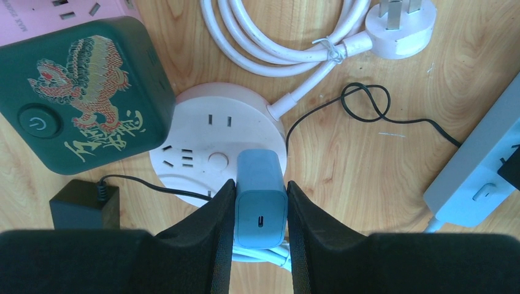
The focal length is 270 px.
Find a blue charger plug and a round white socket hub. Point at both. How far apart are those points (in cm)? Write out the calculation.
Blue charger plug: pixel (262, 199), depth ≈ 12.6 cm
Round white socket hub: pixel (224, 124), depth ≈ 17.8 cm
Difference in the image plane ≈ 4.8 cm
Depth difference = 17.8 - 12.6 = 5.2 cm
Distance = √(difference in the image plane² + depth difference²) = √(4.8² + 5.2²) = 7.1 cm
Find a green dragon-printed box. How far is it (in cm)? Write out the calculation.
Pixel: (87, 97)
Edge pixels: (66, 28), (104, 163)
Apparent size = √((104 - 66)² + (163 - 28)²) = 140 px
Actual size ≈ 5.6 cm
Distance = focal length · actual size / apparent size = 270 · 5.6 / 140 = 10.8 cm
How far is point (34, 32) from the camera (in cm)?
13.8
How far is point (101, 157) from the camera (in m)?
0.12
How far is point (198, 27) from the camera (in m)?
0.17
